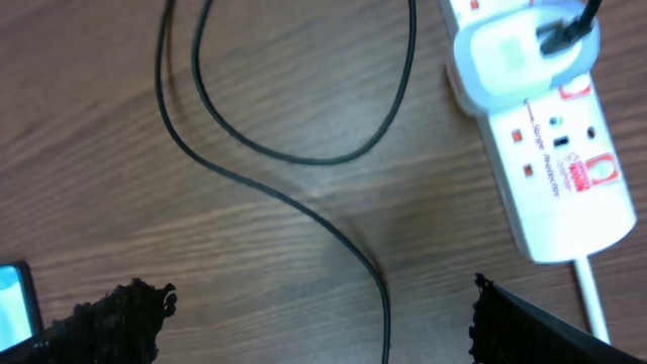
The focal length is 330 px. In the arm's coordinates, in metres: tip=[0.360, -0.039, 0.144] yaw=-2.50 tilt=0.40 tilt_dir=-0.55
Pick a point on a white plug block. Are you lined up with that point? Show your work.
White plug block: pixel (516, 51)
Where the gripper would land: (353, 215)
Offset right in the picture ≈ 0.086 m
Offset up in the picture ≈ 0.098 m
Picture right, in the arm's axes = (cos(yaw), sin(yaw)) = (cos(-2.50), sin(-2.50)) = (-0.801, -0.598)
Picture up, in the arm's axes = (-sin(yaw), cos(yaw)) = (0.598, -0.801)
Move = offset right · picture right + offset up · picture up = 0.086 · (-0.801, -0.598) + 0.098 · (0.598, -0.801) = (-0.010, -0.130) m
New position = tip + move = (0.360, -0.039) + (-0.010, -0.130) = (0.350, -0.169) m
Length of the move = √((-0.010)² + (-0.130)²) = 0.130 m
Lined up (within 0.02 m)? 0.130 ≥ 0.02, so no
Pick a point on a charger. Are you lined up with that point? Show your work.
Charger: pixel (384, 304)
Where the gripper would land: (353, 215)
Offset right in the picture ≈ 0.025 m
Offset up in the picture ≈ -0.066 m
Picture right, in the arm's axes = (cos(yaw), sin(yaw)) = (cos(-2.50), sin(-2.50)) = (-0.801, -0.598)
Picture up, in the arm's axes = (-sin(yaw), cos(yaw)) = (0.598, -0.801)
Move = offset right · picture right + offset up · picture up = 0.025 · (-0.801, -0.598) + (-0.066) · (0.598, -0.801) = (-0.059, 0.038) m
New position = tip + move = (0.360, -0.039) + (-0.059, 0.038) = (0.301, -0.001) m
Length of the move = √((-0.059)² + 0.038²) = 0.070 m
Lined up (within 0.02 m)? 0.070 ≥ 0.02, so no
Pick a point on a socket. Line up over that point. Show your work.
Socket: pixel (546, 172)
Where the gripper would land: (353, 215)
Offset right in the picture ≈ 0.117 m
Offset up in the picture ≈ 0.035 m
Picture right, in the arm's axes = (cos(yaw), sin(yaw)) = (cos(-2.50), sin(-2.50)) = (-0.801, -0.598)
Picture up, in the arm's axes = (-sin(yaw), cos(yaw)) = (0.598, -0.801)
Move = offset right · picture right + offset up · picture up = 0.117 · (-0.801, -0.598) + 0.035 · (0.598, -0.801) = (-0.073, -0.098) m
New position = tip + move = (0.360, -0.039) + (-0.073, -0.098) = (0.287, -0.137) m
Length of the move = √((-0.073)² + (-0.098)²) = 0.122 m
Lined up before the move (within 0.02 m)? 0.122 ≥ 0.02, so no
